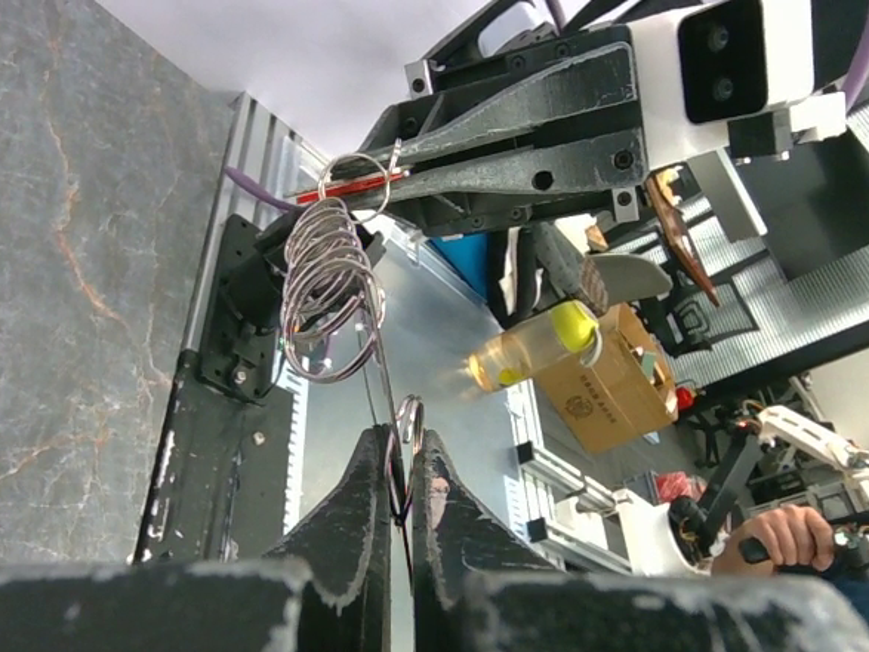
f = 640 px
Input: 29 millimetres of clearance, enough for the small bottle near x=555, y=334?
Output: no
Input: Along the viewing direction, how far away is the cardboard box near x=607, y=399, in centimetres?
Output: 302
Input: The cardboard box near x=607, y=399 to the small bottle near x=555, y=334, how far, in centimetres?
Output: 233
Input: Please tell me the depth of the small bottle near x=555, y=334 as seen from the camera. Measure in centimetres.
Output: 83
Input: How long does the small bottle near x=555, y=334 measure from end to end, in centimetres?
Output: 18
